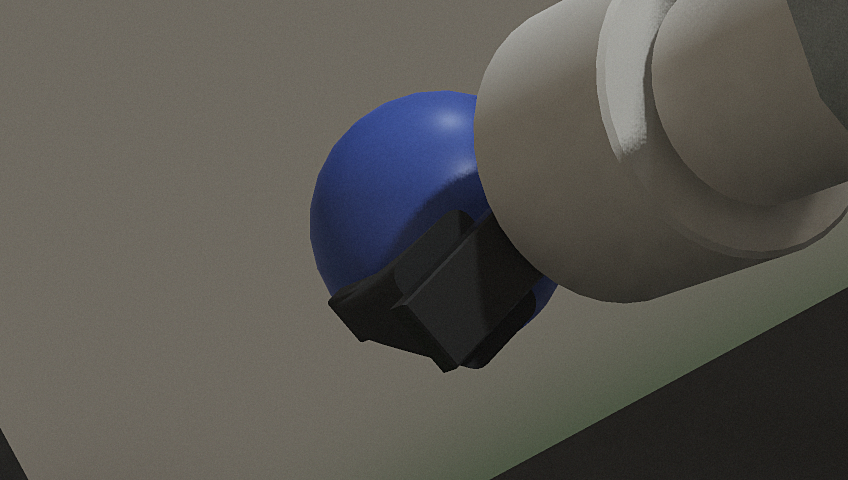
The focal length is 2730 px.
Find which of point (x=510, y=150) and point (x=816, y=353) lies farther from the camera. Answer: I'd go with point (x=816, y=353).
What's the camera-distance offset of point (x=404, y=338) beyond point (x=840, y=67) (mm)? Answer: Roughly 128 millimetres farther from the camera.
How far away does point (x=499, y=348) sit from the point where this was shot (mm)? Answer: Approximately 516 millimetres.
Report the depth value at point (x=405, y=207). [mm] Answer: I'd estimate 560 millimetres.
